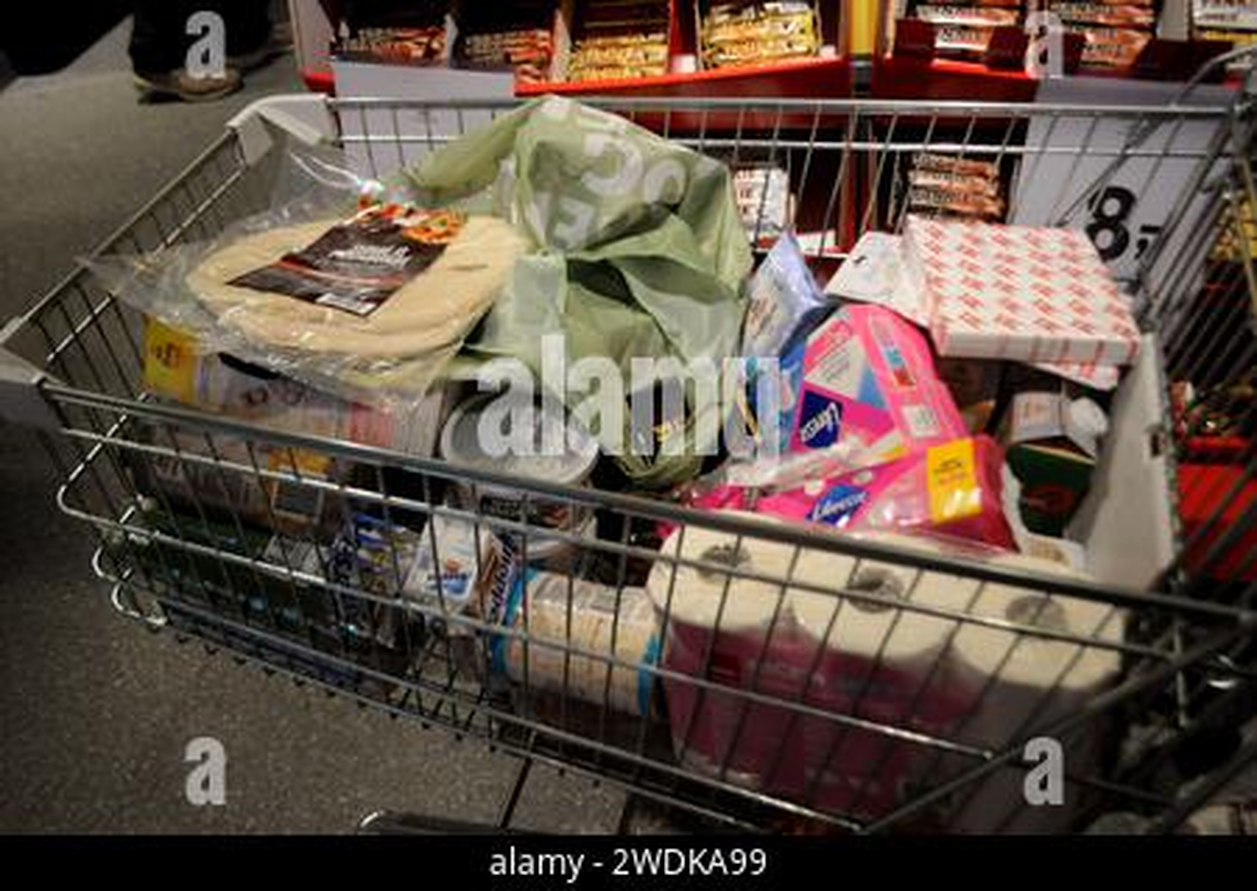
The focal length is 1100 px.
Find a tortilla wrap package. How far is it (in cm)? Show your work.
Position in the image: (331, 286)
Edge pixels: (107, 286), (509, 275)
Apparent size = √((509 − 107)² + (286 − 275)²) = 402 px
Real size ≈ 31.8 cm
Distance from the camera = focal length × real size / apparent size = 1100 × 31.8 / 402 = 87.0 cm
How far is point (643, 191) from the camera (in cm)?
95.8
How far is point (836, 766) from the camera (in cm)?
81.2
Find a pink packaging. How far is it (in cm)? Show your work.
Position in the image: (912, 495)
Edge pixels: (755, 504), (1001, 487)
Apparent size = √((1001 − 755)² + (504 − 487)²) = 247 px
Real size ≈ 17.7 cm
Distance from the camera = focal length × real size / apparent size = 1100 × 17.7 / 247 = 78.8 cm
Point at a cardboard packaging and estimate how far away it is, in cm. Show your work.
Position in the image: (1018, 294)
Edge pixels: (906, 258), (1138, 333)
Apparent size = √((1138 − 906)² + (333 − 258)²) = 244 px
Real size ≈ 19.9 cm
Distance from the camera = focal length × real size / apparent size = 1100 × 19.9 / 244 = 89.7 cm
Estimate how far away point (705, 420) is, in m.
0.931
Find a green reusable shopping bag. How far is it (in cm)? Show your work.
Position in the image: (604, 252)
Edge pixels: (509, 113), (716, 425)
Apparent size = √((716 − 509)² + (425 − 113)²) = 374 px
Real size ≈ 33.0 cm
Distance from the camera = focal length × real size / apparent size = 1100 × 33.0 / 374 = 97.1 cm
